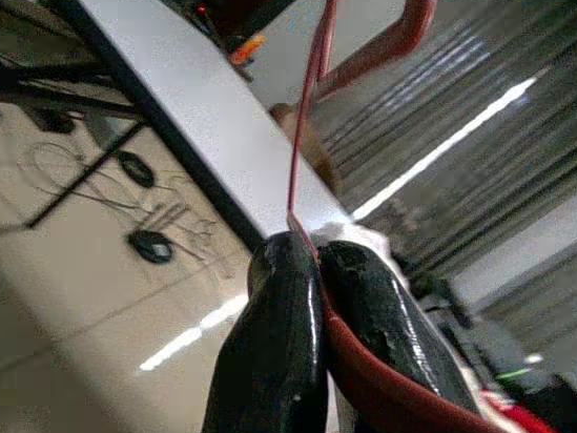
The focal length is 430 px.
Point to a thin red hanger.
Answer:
(301, 110)

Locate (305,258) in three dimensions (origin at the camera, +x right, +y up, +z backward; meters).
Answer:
(0.003, -0.008, -0.077)

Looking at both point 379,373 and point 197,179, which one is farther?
point 197,179

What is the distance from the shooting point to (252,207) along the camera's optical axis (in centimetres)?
46.6

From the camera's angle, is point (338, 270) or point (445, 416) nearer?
point (445, 416)

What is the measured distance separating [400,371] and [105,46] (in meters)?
0.496

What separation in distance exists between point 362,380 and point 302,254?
26 millimetres

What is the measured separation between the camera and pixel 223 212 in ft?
1.463

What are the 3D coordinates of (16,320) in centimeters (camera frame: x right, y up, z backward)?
(-56.5, -21.5, -88.2)

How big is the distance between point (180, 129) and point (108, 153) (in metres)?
0.777

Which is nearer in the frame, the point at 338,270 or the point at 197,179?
the point at 338,270

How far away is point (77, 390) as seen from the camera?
35.06 inches

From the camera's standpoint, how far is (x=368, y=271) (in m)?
0.074

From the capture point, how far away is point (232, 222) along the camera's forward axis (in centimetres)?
44.4

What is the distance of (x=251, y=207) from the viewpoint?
462 millimetres

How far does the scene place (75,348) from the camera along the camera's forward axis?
0.950m

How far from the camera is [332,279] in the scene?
76 millimetres

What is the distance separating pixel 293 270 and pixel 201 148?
40.9cm
